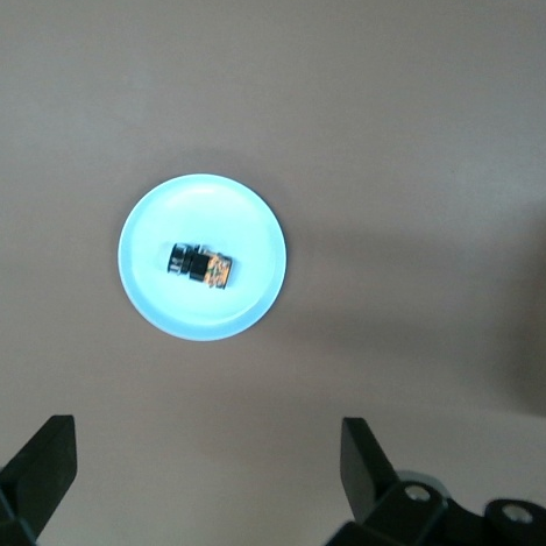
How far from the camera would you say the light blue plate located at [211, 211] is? 19.8 inches
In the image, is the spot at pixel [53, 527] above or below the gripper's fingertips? below
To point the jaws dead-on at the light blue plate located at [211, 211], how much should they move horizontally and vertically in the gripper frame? left: 0.7 inches, then up: 3.9 inches
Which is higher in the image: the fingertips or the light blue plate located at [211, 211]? the light blue plate located at [211, 211]
